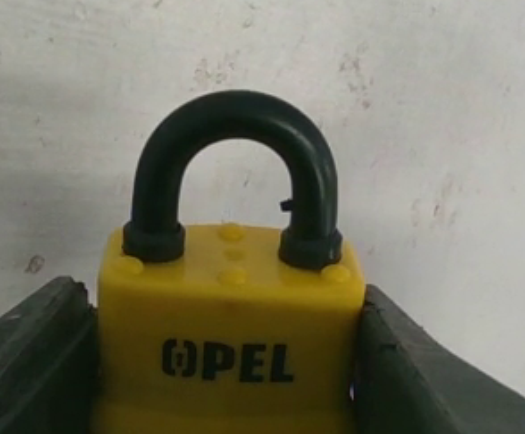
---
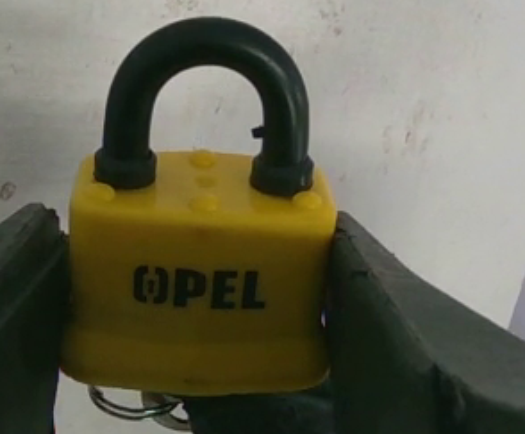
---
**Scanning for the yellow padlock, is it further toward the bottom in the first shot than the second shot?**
Yes.

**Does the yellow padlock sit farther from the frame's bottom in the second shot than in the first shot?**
Yes.

